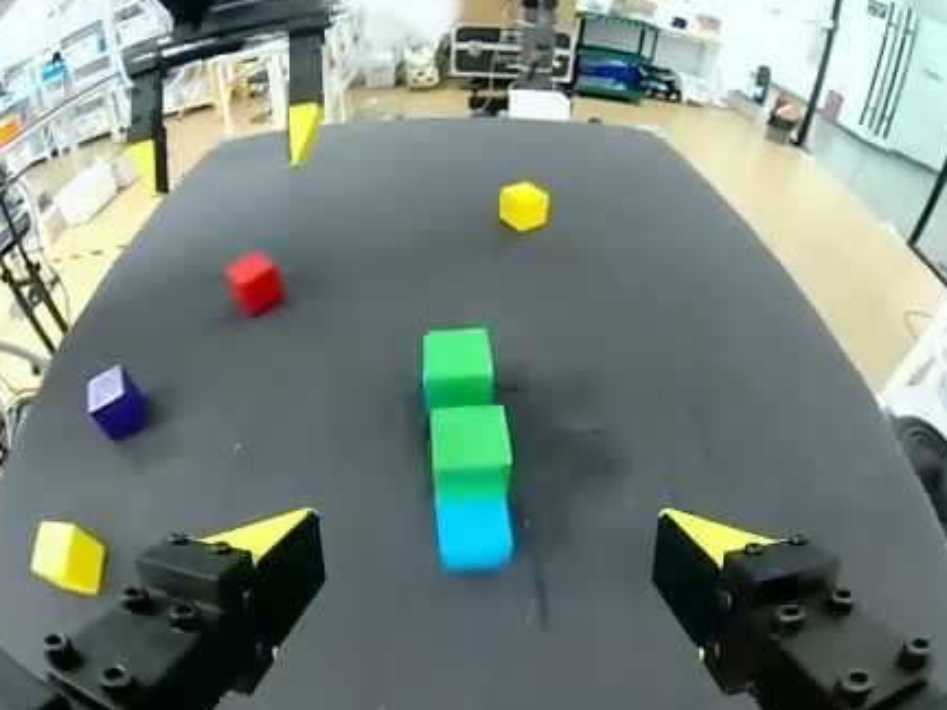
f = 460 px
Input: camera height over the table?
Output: around 21.3 centimeters
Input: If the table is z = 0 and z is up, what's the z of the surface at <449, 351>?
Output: around 5.8 centimeters
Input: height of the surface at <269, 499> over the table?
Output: around 0.0 centimeters
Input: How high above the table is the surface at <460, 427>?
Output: around 5.9 centimeters
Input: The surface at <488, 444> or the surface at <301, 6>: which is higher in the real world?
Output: the surface at <301, 6>
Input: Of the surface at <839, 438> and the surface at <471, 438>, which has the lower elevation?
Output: the surface at <839, 438>
